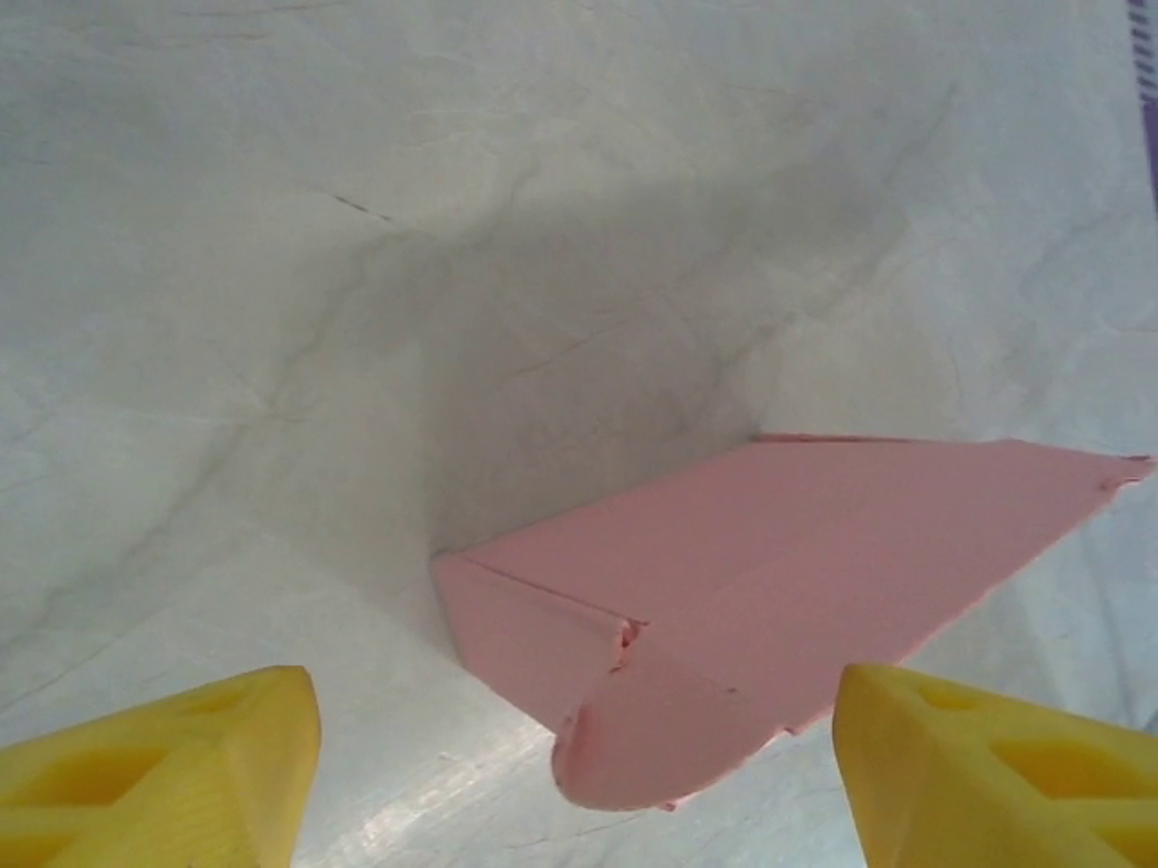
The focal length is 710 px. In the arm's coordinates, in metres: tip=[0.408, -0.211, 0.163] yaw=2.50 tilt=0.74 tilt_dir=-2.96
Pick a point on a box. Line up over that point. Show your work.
Box: at (797, 561)
Spot straight below the gripper: (322, 582)
Gap right in the image ≈ 0.086 m
Gap up in the image ≈ 0.010 m
Image right, in the arm's axes = (cos(yaw), sin(yaw)) = (cos(2.50), sin(2.50)) = (-0.801, 0.598)
Image up, in the arm's axes = (-sin(yaw), cos(yaw)) = (-0.598, -0.801)
Move = gap right * image right + gap up * image up = 0.086 * (-0.801, 0.598) + 0.010 * (-0.598, -0.801) = (-0.075, 0.043) m
Goal = tip + move = (0.408, -0.211) + (-0.075, 0.043) = (0.333, -0.168) m
Length of the move = sqrt((-0.075)^2 + 0.043^2) = 0.086 m
Lined up already (within 0.02 m)? 0.086 >= 0.02, so no
